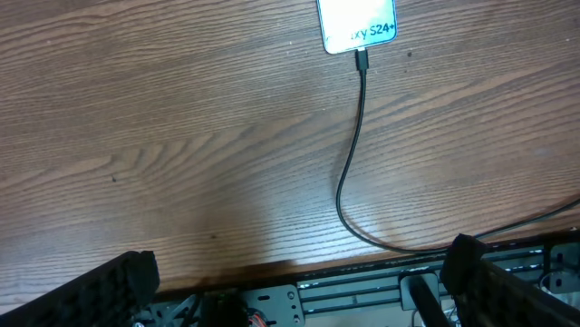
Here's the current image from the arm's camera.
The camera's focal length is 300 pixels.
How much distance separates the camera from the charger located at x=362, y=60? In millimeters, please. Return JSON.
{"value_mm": 314}
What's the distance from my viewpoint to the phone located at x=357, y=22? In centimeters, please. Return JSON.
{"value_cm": 30.3}
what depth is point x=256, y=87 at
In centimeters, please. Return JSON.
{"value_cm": 33.4}
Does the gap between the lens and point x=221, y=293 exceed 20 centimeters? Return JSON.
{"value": true}
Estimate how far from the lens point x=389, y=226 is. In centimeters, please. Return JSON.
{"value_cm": 37.3}
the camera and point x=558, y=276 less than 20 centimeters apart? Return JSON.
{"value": false}
